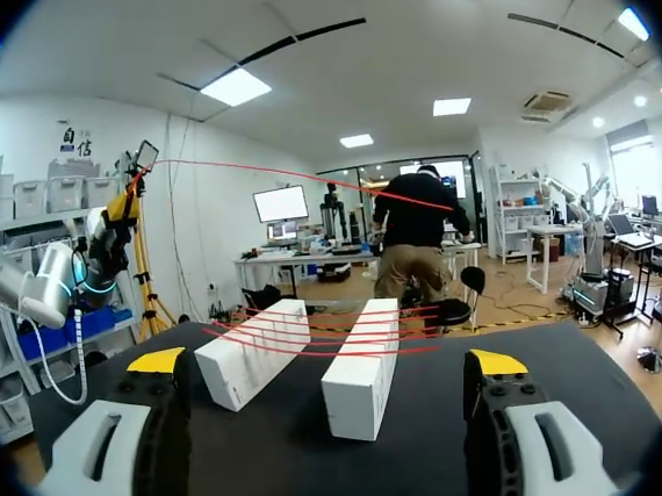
Estimate depth: pixel (364, 215).
About 5.84 m

Distance of pixel (408, 192) from the lens?
About 1.45 m

Check if pixel (182, 141) is closer to camera than pixel (223, 229).
Yes

Which one is deeper in the image, pixel (351, 50) or pixel (396, 245)?
Pixel (351, 50)

Give the depth of pixel (293, 91) relative to the camera.
About 2.45 m

Give me the direct distance from pixel (223, 229) to pixel (351, 50).
About 2.69 m

Checking: how far is pixel (364, 215) from pixel (408, 192)?
About 4.42 m

